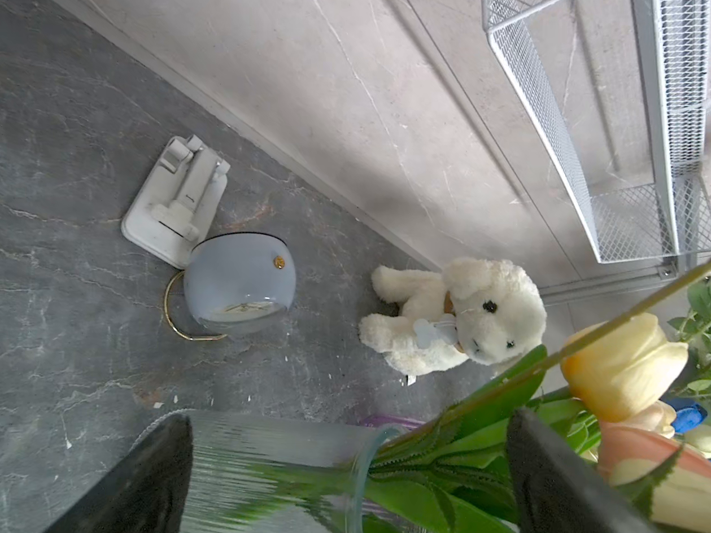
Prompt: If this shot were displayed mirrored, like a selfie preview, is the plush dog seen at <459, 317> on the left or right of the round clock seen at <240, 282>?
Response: left

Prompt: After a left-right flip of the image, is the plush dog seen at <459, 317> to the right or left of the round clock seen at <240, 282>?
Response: left

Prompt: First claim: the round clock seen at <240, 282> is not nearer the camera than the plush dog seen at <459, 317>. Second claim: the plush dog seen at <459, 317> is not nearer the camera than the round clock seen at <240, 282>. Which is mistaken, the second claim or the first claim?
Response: the first claim

